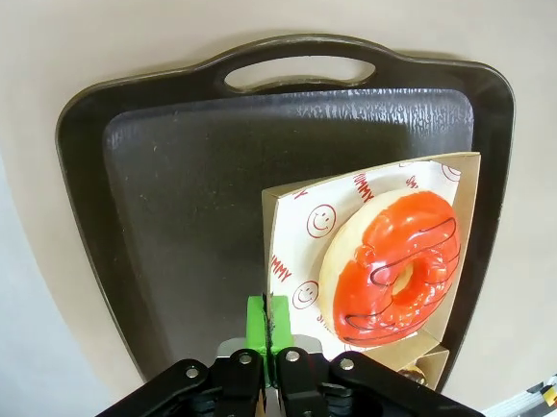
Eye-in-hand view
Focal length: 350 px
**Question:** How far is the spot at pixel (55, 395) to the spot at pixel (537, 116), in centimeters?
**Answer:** Roughly 55.1 cm

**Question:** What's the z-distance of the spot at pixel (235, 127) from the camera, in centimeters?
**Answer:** Roughly 20.2 cm

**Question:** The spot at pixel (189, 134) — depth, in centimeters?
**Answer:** Roughly 20.1 cm

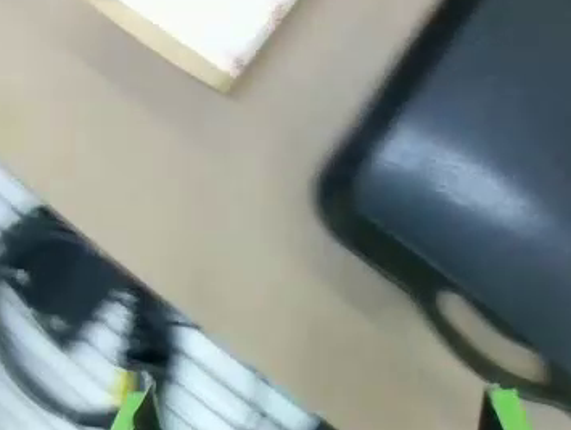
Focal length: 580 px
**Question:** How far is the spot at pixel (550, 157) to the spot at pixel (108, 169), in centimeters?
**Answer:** Roughly 29.4 cm

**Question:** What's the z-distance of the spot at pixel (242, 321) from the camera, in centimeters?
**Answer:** Roughly 38.5 cm

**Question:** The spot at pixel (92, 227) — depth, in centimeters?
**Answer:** Roughly 40.2 cm

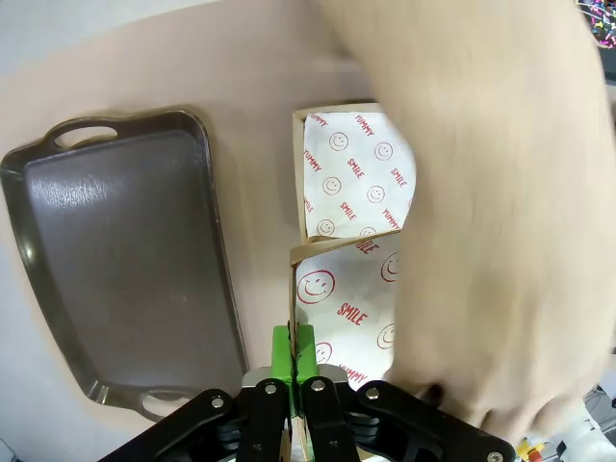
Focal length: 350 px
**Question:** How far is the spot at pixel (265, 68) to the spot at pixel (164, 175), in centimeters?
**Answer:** Roughly 14.5 cm

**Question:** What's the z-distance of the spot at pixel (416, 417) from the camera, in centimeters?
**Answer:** Roughly 8.4 cm

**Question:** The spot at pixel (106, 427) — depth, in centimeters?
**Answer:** Roughly 48.5 cm

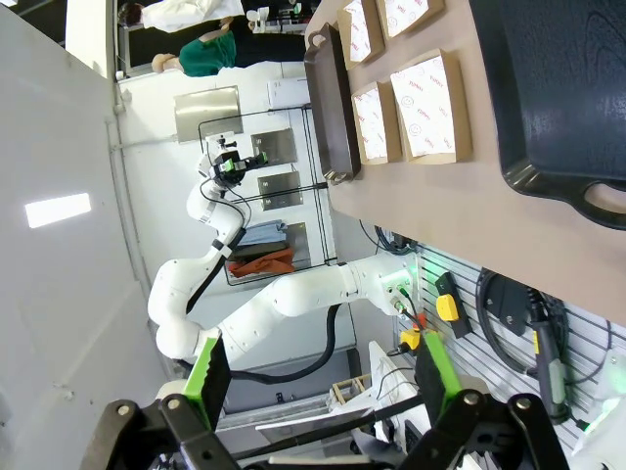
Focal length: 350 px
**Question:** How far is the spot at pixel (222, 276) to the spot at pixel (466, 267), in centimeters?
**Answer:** Roughly 385.7 cm

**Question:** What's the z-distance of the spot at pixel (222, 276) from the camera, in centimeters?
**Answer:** Roughly 426.3 cm

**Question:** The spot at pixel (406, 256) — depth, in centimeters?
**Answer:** Roughly 95.5 cm

